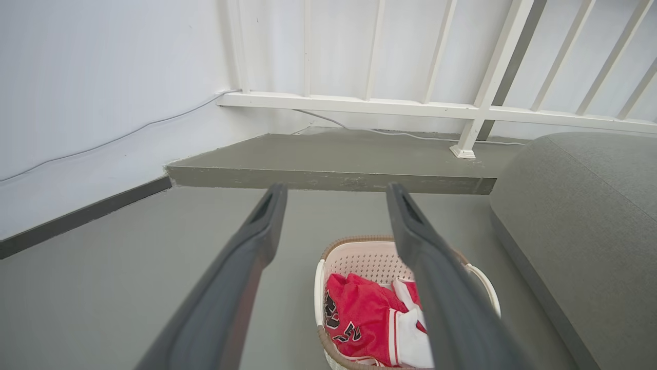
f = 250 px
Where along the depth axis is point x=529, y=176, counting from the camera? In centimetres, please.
53.6
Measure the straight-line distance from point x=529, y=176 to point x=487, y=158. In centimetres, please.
41.3
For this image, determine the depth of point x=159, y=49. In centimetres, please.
59.3
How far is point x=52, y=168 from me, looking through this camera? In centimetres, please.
55.1
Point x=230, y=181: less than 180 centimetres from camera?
yes
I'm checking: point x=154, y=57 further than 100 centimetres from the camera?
no
